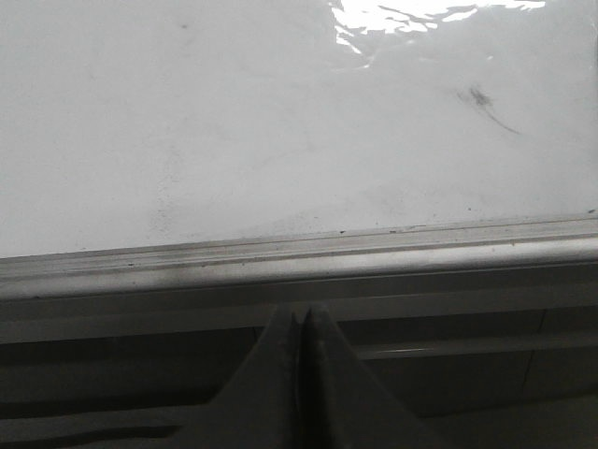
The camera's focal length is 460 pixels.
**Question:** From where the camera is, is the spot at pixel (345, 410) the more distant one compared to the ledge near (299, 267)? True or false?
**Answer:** False

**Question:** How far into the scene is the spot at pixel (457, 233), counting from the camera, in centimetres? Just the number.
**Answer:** 19.9

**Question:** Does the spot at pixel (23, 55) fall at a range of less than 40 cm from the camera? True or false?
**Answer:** True

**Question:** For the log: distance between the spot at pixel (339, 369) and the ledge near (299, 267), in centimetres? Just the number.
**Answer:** 12.2

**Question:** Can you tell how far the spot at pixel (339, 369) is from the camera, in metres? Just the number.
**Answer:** 0.082

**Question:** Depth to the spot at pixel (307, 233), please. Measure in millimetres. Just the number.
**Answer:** 205

